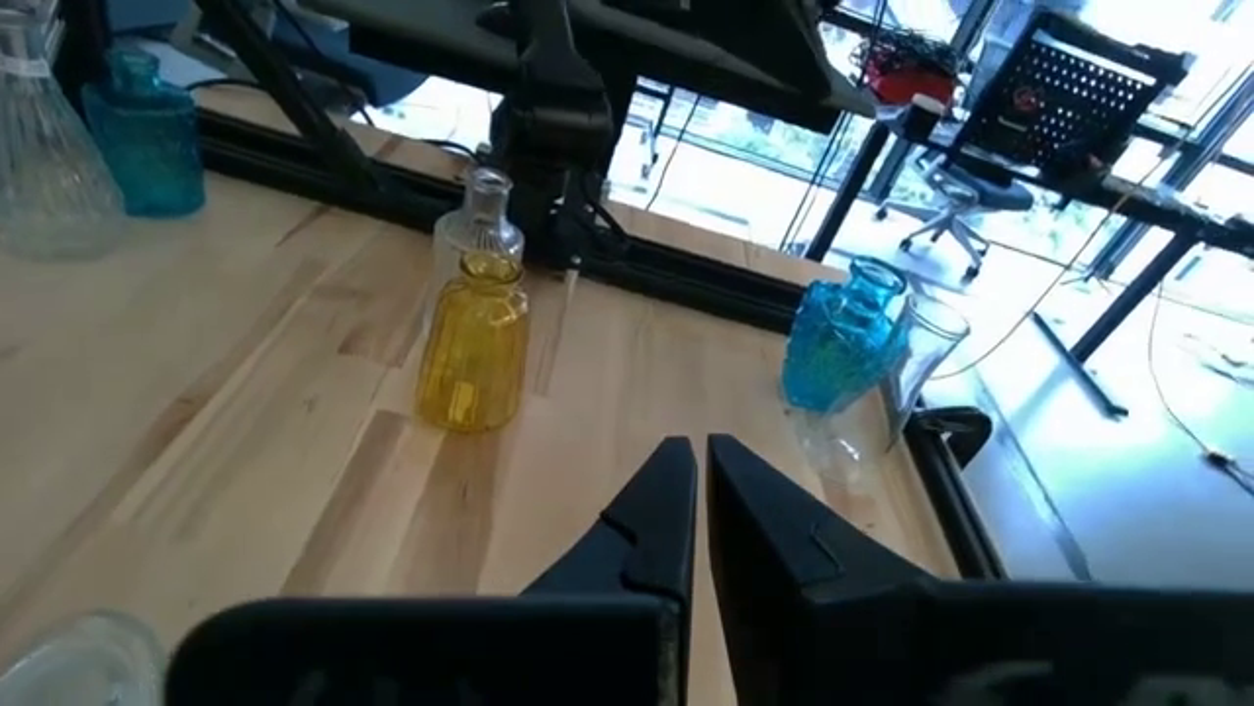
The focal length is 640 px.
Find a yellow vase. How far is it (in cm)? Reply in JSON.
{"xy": [473, 371], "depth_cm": 37.7}
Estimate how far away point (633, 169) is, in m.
3.154
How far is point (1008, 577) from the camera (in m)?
0.426
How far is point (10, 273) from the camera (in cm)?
39.0
